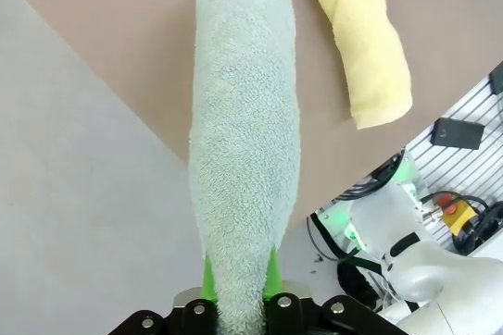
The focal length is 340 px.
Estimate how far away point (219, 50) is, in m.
0.170
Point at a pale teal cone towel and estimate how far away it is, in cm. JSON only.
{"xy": [245, 141], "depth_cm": 14.2}
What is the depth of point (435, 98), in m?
0.417
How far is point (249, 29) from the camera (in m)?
0.167
